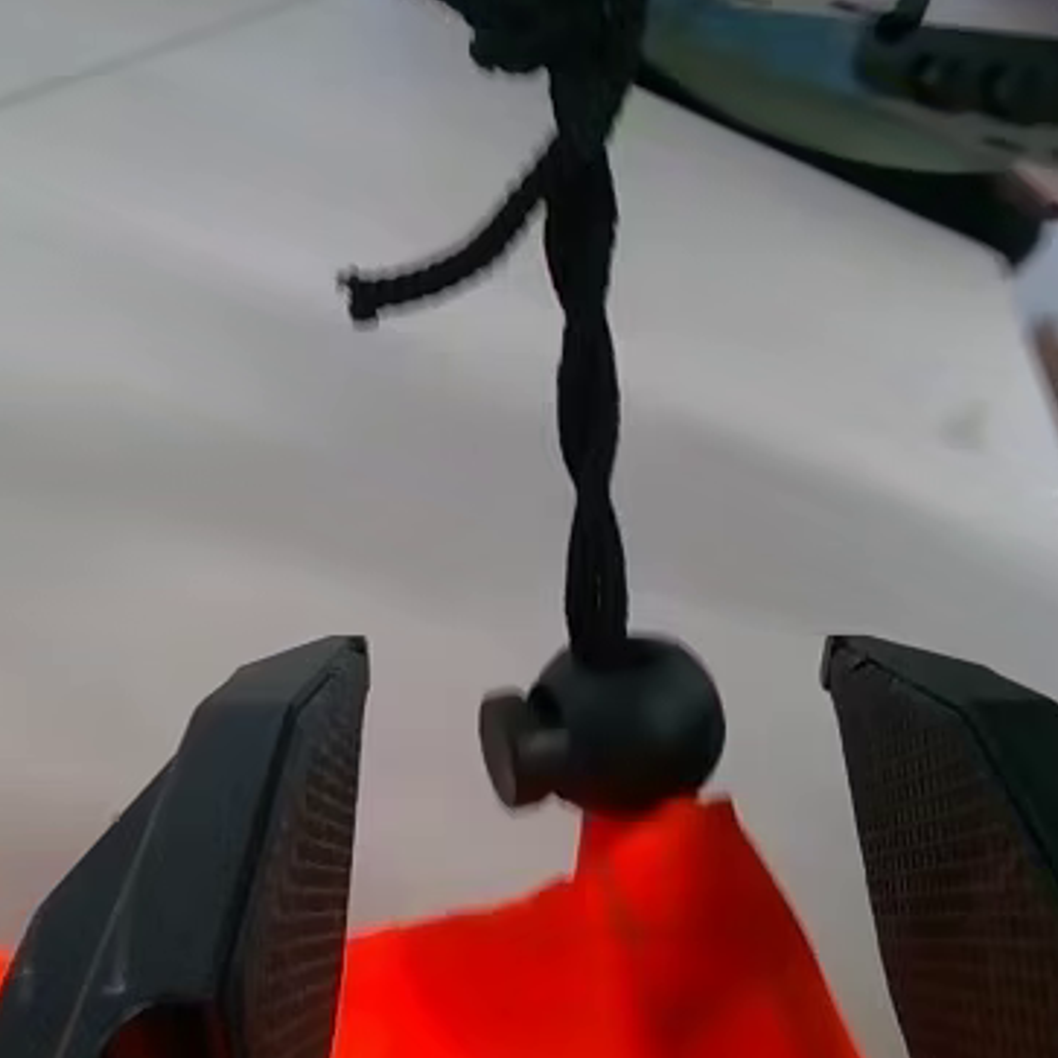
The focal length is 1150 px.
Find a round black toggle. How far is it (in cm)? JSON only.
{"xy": [619, 735], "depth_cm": 10.8}
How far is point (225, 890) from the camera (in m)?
0.065
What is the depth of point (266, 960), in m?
0.067
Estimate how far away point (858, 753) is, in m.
0.101
